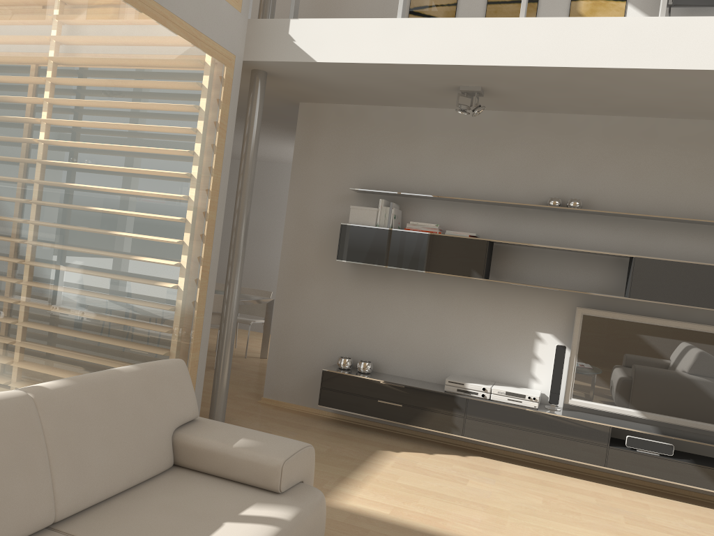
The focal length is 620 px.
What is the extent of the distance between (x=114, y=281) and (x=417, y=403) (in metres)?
2.45

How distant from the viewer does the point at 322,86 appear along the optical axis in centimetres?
487

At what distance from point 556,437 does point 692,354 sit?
3.66 feet

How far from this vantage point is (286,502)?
7.97ft

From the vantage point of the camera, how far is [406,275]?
515 centimetres

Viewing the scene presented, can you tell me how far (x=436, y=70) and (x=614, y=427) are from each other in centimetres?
290

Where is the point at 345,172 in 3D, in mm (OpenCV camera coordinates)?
(-99, -823, 5346)

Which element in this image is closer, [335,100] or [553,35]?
[553,35]

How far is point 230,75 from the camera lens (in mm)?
4318

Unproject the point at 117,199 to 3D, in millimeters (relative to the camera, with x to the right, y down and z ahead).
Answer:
(-1327, -377, 3426)

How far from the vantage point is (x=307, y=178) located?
546 cm

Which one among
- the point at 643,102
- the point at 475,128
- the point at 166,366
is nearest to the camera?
the point at 166,366

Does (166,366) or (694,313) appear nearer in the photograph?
(166,366)

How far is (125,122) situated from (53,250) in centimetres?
83

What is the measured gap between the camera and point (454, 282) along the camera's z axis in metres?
5.02

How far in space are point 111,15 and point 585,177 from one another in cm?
343

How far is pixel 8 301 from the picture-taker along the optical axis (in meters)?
2.84

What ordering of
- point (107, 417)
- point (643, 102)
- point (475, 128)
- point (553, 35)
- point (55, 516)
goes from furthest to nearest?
point (475, 128) > point (643, 102) > point (553, 35) > point (107, 417) > point (55, 516)

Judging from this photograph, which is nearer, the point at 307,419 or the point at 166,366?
the point at 166,366

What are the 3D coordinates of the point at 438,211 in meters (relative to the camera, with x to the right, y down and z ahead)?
(0.67, -0.46, 5.07)

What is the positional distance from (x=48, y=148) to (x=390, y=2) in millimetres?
3349

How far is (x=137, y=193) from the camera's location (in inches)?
141

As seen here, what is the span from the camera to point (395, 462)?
4.38m
